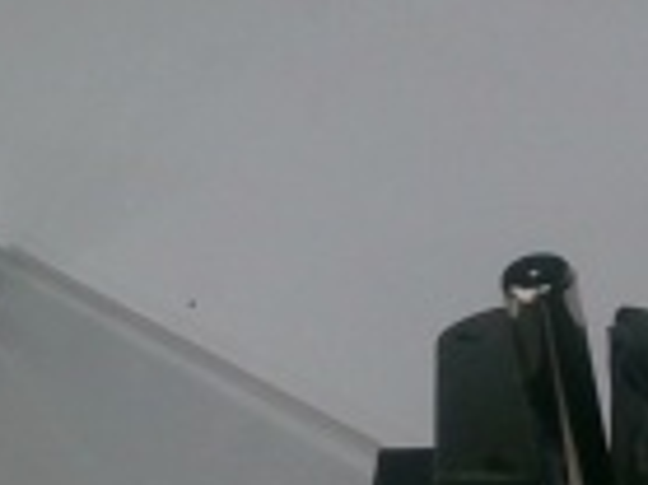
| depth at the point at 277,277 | 8.3 inches. |
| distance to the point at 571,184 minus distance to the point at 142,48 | -5.5 inches. |
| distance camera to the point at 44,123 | 12.8 inches. |
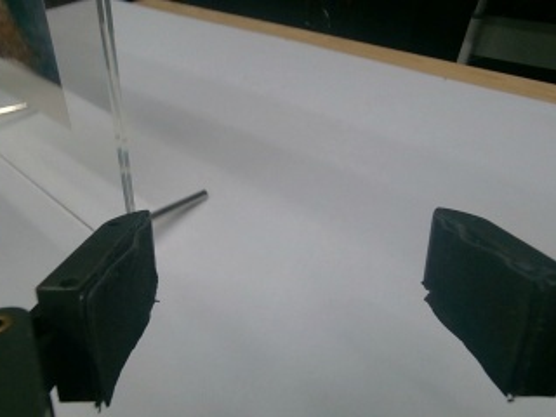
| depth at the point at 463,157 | 11.7 inches. |
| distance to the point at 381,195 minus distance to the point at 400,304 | 2.5 inches. |
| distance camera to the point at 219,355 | 6.8 inches. |
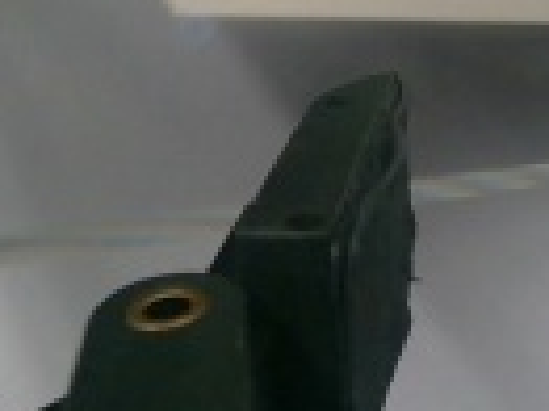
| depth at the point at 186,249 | 9.9 inches. |
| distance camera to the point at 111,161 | 10.8 inches. |
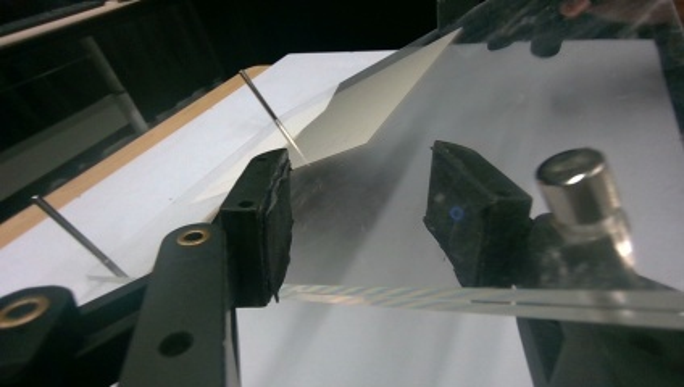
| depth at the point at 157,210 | 12.3 inches. |
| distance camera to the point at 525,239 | 2.8 inches. |
